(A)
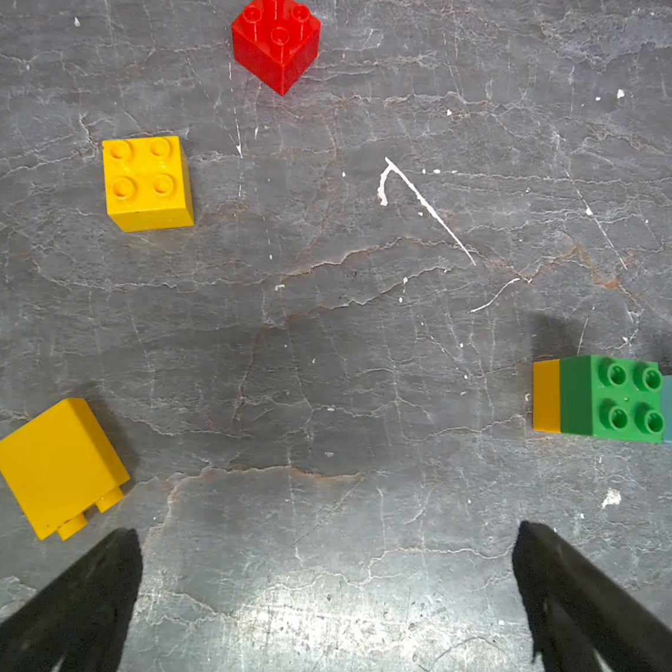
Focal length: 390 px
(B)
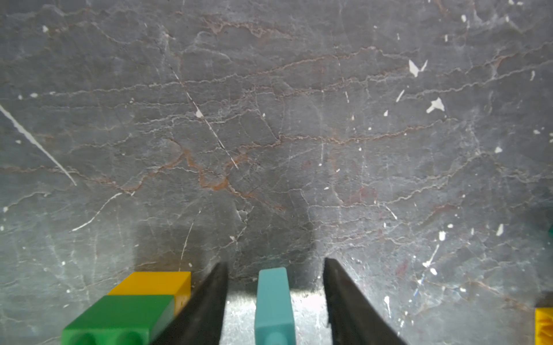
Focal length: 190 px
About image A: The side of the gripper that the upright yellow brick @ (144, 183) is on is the left.
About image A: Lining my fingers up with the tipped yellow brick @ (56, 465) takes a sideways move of 10 centimetres left.
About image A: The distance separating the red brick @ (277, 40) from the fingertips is 20 centimetres.
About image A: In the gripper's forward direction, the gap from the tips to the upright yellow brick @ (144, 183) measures 11 centimetres.
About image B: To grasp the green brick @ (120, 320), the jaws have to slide left.
